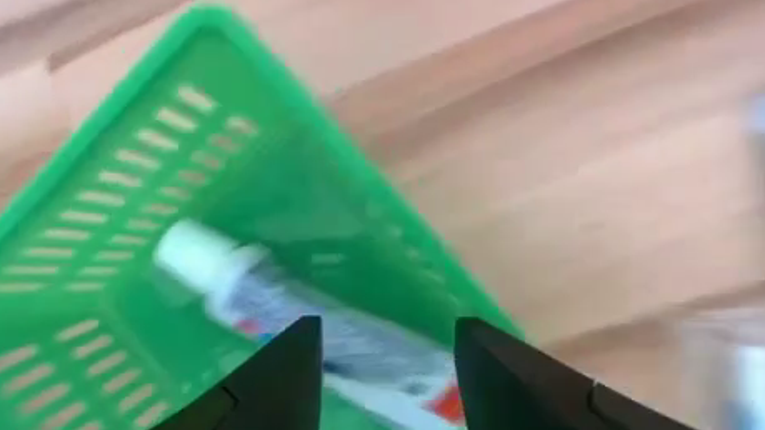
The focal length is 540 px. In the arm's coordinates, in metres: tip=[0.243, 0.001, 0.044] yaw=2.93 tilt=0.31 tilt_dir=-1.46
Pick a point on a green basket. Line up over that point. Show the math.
Green basket: pixel (57, 282)
Spot straight below the gripper: (395, 303)
Error right in the image ≈ -0.100 m
Error up in the image ≈ 0.008 m
Image right, in the arm's axes = (cos(yaw), sin(yaw)) = (cos(2.93), sin(2.93)) = (-0.978, 0.210)
Image up, in the arm's axes = (-sin(yaw), cos(yaw)) = (-0.210, -0.978)
Move = error right × image right + error up × image up = -0.100 × (-0.978, 0.210) + 0.008 × (-0.210, -0.978) = (0.096, -0.029) m
New position = tip + move = (0.243, 0.001) + (0.096, -0.029) = (0.339, -0.028) m
Distance to move = √(0.096² + (-0.029)²) = 0.100 m
Lined up before the move (within 0.02 m)? 0.100 ≥ 0.02, so no
